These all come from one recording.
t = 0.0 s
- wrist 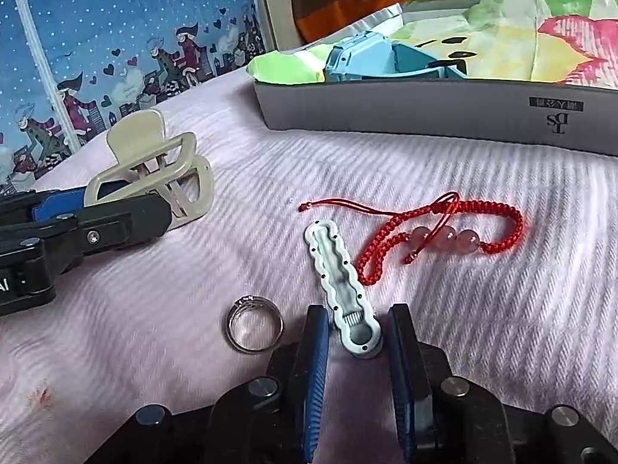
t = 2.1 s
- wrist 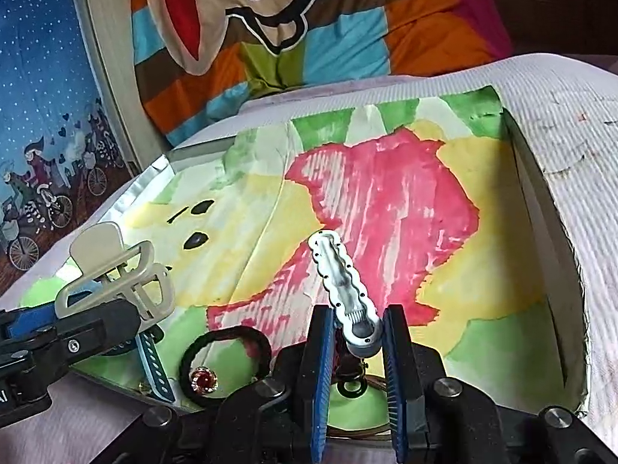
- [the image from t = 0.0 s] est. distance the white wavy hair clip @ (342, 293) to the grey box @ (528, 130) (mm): 105
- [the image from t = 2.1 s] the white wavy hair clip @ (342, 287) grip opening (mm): 13
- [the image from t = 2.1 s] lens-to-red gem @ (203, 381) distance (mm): 167
